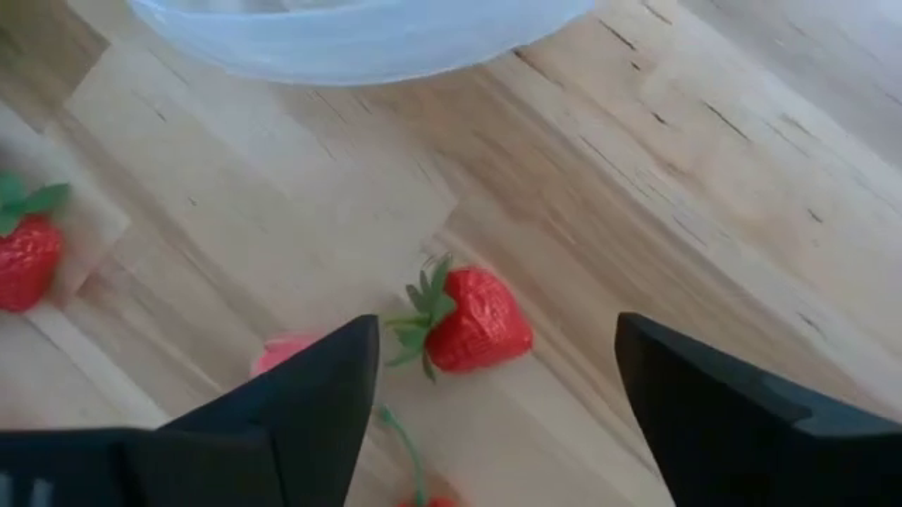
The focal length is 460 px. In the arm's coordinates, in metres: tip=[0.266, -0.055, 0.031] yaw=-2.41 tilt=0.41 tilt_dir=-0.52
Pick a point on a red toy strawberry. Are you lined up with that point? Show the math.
Red toy strawberry: pixel (30, 234)
Going straight down, the gripper lands at: (506, 326)
Offset right in the picture ≈ -0.160 m
Offset up in the picture ≈ 0.027 m
Picture right, in the arm's axes = (cos(yaw), sin(yaw)) = (cos(-2.41), sin(-2.41)) = (-0.744, -0.668)
Picture up, in the arm's axes = (-sin(yaw), cos(yaw)) = (0.668, -0.744)
Move = offset right * picture right + offset up * picture up = -0.160 * (-0.744, -0.668) + 0.027 * (0.668, -0.744) = (0.137, 0.087) m
Target = tip + move = (0.266, -0.055) + (0.137, 0.087) = (0.403, 0.032) m
Length of the move = sqrt(0.137^2 + 0.087^2) = 0.162 m
Lined up (within 0.02 m)? 0.162 >= 0.02, so no
